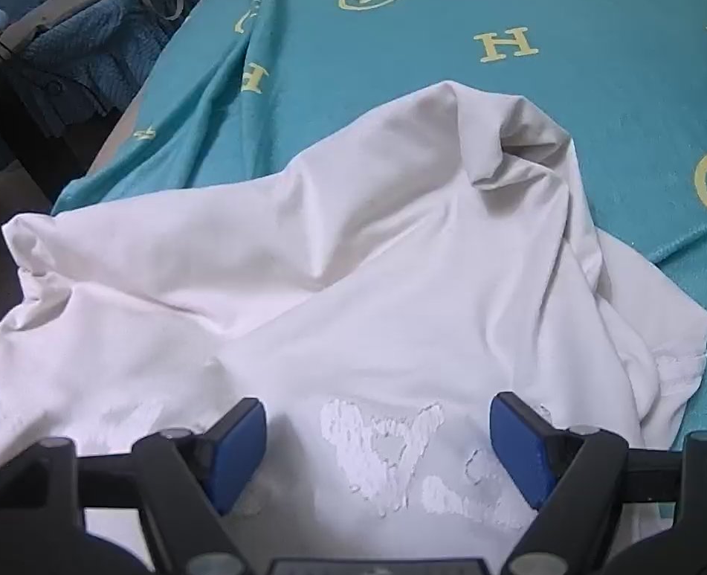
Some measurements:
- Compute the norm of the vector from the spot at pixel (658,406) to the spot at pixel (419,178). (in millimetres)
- 123 mm
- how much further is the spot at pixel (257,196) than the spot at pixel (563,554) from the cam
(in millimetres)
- 171 mm
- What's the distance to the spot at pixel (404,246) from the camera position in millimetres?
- 214 mm
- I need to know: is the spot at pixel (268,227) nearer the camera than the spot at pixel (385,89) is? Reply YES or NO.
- YES
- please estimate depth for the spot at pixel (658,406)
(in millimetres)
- 160 mm
